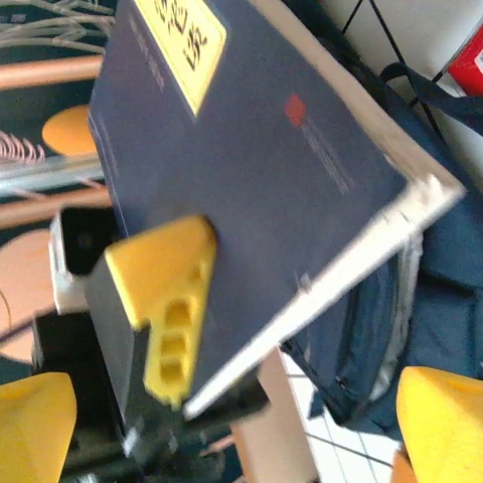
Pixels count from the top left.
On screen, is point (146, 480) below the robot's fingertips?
yep
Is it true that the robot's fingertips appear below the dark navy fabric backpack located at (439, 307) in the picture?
yep
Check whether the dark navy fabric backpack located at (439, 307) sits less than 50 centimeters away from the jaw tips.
yep
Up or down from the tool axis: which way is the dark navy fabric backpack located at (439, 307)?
down
